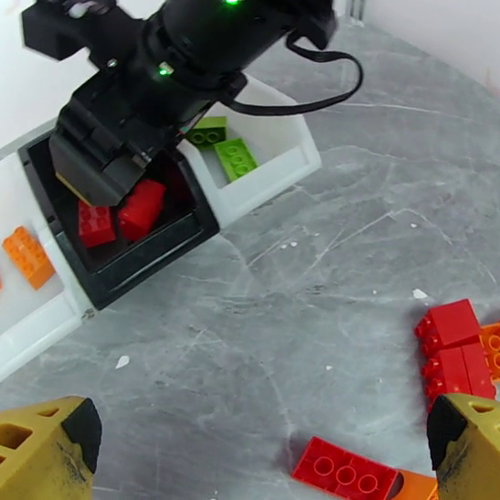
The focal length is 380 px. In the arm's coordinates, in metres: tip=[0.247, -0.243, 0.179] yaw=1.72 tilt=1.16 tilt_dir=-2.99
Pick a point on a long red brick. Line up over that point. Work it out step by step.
Long red brick: at (345, 470)
Spot straight below the gripper: (265, 465)
Error right in the image ≈ 0.050 m
Error up in the image ≈ -0.008 m
Image right, in the arm's axes = (cos(yaw), sin(yaw)) = (cos(1.72), sin(1.72)) = (-0.149, 0.989)
Image up, in the arm's axes = (-sin(yaw), cos(yaw)) = (-0.989, -0.149)
Move = error right * image right + error up * image up = 0.050 * (-0.149, 0.989) + (-0.008) * (-0.989, -0.149) = (0.000, 0.051) m
New position = tip + move = (0.247, -0.243) + (0.000, 0.051) = (0.247, -0.192) m
Distance to move = sqrt(0.000^2 + 0.051^2) = 0.051 m
Already lined up (within 0.02 m)? 0.051 >= 0.02, so no
